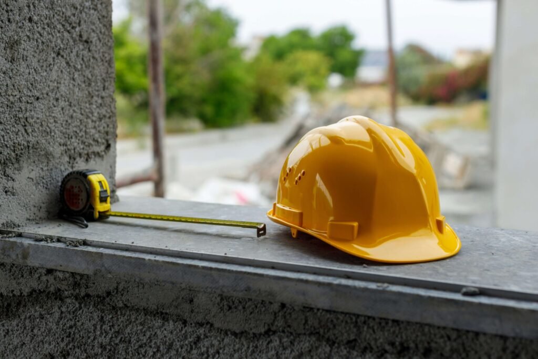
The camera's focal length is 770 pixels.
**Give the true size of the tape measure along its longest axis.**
Approximately 12.4 in.

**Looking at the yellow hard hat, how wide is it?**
My estimate is 7.3 in.

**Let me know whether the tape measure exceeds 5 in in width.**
no

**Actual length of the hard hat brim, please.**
I'd put the hard hat brim at 10.6 in.

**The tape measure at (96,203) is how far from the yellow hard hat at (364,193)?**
Somewhere around 15.7 in.

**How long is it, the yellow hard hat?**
Looks like 10.6 in.

